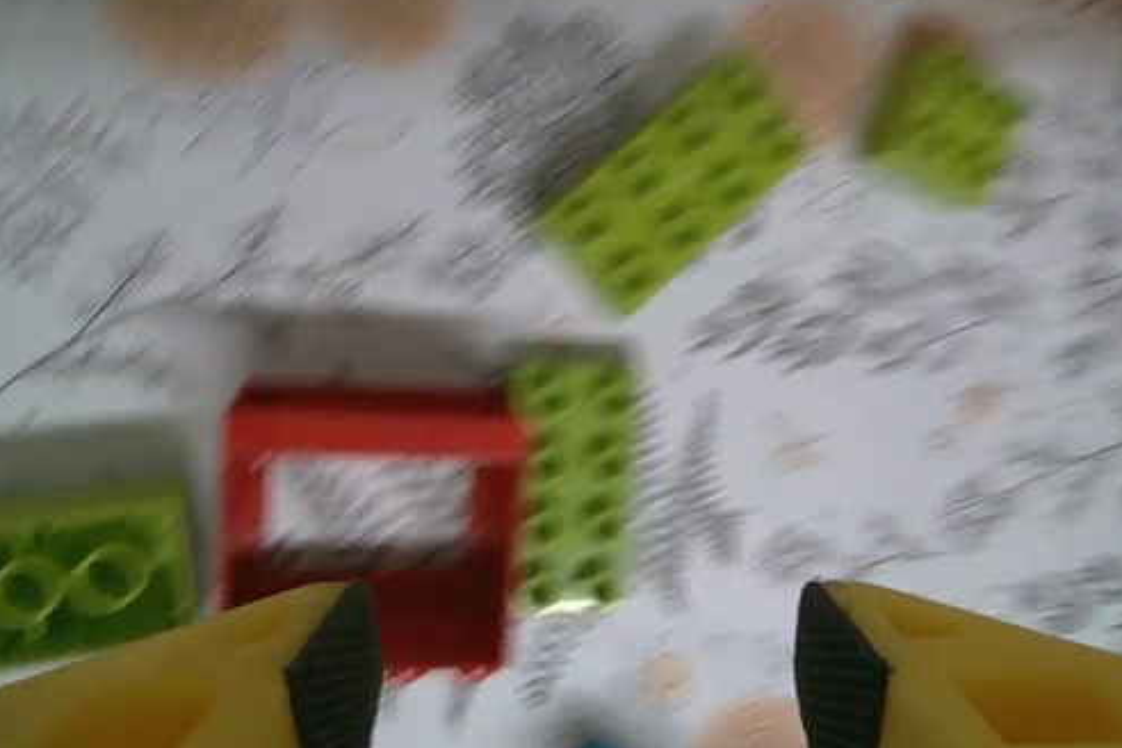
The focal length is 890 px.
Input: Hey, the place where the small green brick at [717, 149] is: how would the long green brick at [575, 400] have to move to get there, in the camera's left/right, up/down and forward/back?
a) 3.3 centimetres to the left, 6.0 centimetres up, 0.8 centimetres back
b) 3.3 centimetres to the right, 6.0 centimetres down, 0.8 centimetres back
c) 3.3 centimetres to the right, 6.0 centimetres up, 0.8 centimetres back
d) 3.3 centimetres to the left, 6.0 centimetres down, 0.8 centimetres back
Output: c)
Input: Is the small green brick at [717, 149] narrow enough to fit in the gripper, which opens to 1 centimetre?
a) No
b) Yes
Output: a)
